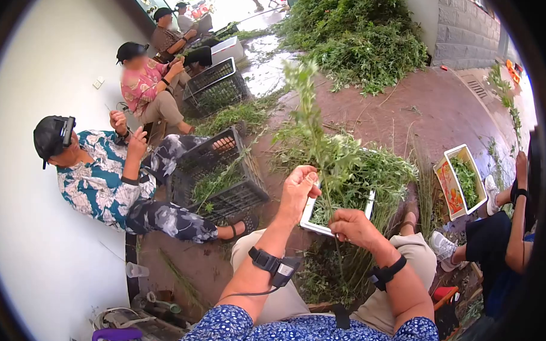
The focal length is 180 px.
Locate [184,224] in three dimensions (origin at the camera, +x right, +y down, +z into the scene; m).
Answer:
(-0.345, 0.215, 0.644)

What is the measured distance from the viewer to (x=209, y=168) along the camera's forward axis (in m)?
1.10

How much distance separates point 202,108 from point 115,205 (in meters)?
1.11

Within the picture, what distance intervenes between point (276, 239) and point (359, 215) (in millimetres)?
184

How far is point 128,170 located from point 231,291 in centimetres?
56.7

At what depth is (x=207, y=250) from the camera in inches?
36.23

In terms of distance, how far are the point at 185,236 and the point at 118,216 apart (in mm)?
295

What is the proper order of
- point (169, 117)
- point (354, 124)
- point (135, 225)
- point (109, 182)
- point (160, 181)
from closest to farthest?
point (109, 182)
point (135, 225)
point (160, 181)
point (354, 124)
point (169, 117)

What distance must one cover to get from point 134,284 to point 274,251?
129.1cm

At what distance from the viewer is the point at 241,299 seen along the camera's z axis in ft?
1.00

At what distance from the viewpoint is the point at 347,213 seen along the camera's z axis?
0.37 metres

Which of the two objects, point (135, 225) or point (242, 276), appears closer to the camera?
point (242, 276)

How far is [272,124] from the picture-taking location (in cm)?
120.9

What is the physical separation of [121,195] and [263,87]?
4.257ft

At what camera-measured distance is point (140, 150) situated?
1.869 ft

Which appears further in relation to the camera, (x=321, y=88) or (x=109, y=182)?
(x=321, y=88)

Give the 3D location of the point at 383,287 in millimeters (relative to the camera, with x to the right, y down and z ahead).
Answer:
(256, 262, 298)

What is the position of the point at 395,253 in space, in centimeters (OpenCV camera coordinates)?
(25.7, 17.1, 29.1)

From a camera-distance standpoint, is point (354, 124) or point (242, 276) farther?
point (354, 124)

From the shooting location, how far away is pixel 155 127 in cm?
173.1

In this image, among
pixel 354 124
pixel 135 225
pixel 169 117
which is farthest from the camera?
pixel 169 117

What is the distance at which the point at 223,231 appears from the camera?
81.6 centimetres

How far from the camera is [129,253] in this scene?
37.18 inches
